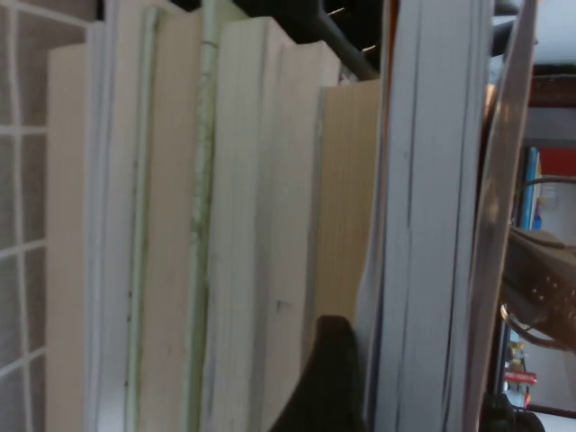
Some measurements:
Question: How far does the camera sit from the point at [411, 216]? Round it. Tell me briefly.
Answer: About 0.09 m.

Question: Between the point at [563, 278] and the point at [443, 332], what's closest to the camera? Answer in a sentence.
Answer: The point at [443, 332] is nearer.

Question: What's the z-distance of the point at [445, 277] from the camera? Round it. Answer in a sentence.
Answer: It's 0.09 m away.

